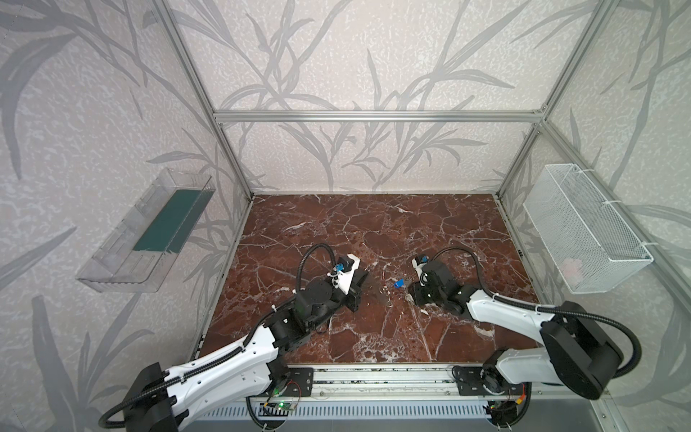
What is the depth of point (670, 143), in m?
0.596
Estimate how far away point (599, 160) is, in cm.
77.2
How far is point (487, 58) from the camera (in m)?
0.843
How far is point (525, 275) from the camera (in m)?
0.982
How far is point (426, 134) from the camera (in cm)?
105.8
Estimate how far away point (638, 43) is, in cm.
65.8
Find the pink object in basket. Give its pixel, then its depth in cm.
(571, 266), 75.6 cm
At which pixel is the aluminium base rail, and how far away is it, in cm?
(426, 381), 77.0 cm
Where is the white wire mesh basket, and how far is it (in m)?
(599, 256), 0.620 m
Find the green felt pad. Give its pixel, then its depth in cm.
(178, 217), 65.8 cm
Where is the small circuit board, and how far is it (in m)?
(280, 405), 0.720 m
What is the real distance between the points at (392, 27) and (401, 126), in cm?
33.0
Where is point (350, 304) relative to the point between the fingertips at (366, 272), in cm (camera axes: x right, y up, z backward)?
-4.1, -6.2, 7.6
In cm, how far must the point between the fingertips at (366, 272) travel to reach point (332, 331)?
26.4
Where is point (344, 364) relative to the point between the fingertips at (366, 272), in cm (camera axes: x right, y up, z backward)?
-6.7, -28.6, -5.9
